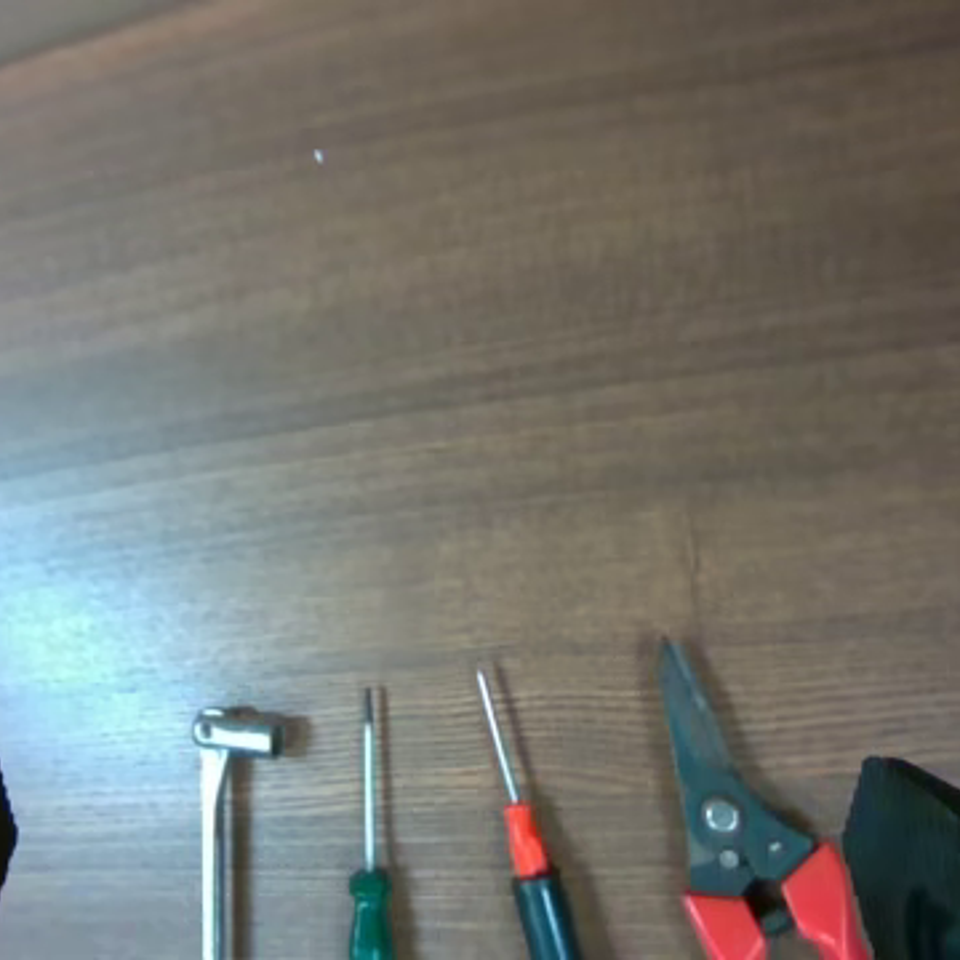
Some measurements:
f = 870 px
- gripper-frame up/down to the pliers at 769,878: Down 157 millimeters
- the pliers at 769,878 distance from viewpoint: 272 millimeters
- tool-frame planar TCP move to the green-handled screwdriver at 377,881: Left 18 millimeters, down 184 millimeters
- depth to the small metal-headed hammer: 325 millimeters
